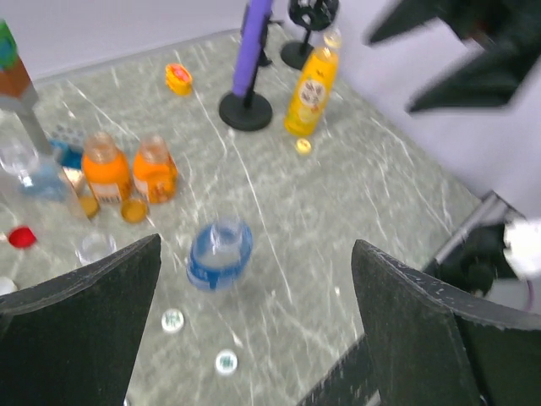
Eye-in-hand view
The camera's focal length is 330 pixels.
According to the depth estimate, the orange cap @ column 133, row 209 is 52.6cm from the camera.
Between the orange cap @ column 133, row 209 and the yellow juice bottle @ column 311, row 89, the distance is 37.3cm.
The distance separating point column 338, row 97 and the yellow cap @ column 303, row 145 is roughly 21.1cm.
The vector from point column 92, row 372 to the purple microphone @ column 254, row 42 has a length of 52.4cm.
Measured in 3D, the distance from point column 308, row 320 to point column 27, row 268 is 40.6cm.
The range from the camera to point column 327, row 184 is 64.9cm.
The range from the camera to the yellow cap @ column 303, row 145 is 67.9cm.
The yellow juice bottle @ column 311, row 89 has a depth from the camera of 60.2cm.
